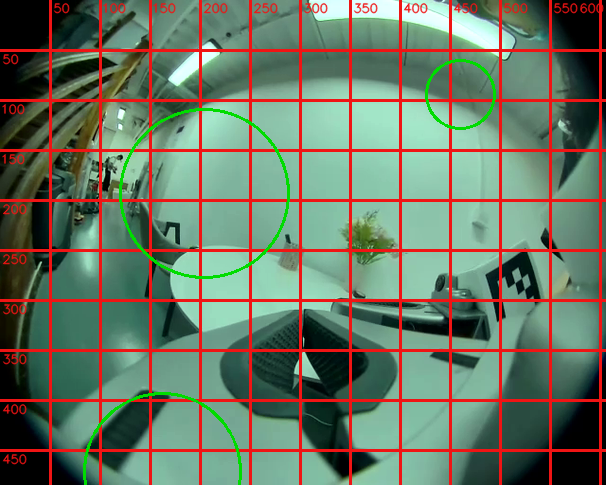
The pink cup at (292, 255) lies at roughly 58.7 cm from the camera.
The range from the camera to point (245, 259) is 50.9 cm.
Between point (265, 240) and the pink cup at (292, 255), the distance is 34.9 cm.
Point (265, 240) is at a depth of 87.6 cm.
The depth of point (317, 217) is 77.3 cm.
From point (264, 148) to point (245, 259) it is 88.0 cm.
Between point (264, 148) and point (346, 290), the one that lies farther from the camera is point (264, 148).
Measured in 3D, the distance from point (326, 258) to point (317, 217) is 22.5 cm.
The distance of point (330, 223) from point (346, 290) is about 34.9 cm.
